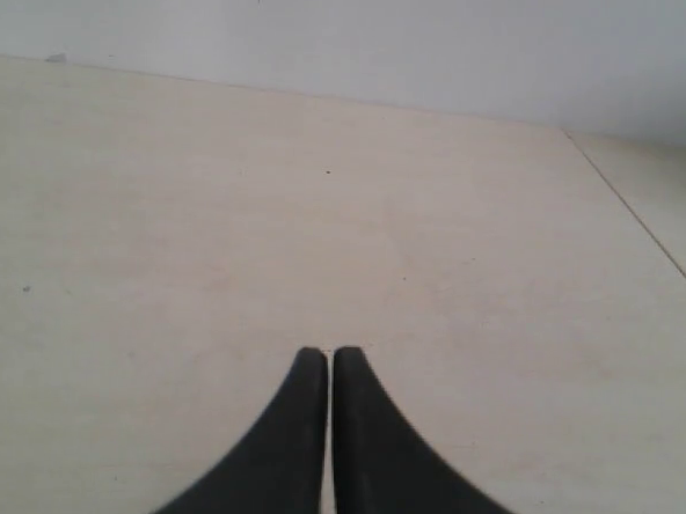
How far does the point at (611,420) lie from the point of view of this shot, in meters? 0.353 meters, roughly.
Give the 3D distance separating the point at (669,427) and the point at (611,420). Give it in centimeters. Best guess: 3.8 centimeters.
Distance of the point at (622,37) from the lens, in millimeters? Roughly 650 millimeters from the viewpoint.
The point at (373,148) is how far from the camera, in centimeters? Approximately 59.4 centimeters.
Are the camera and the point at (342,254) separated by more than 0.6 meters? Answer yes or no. No
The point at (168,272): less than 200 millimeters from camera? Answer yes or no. No
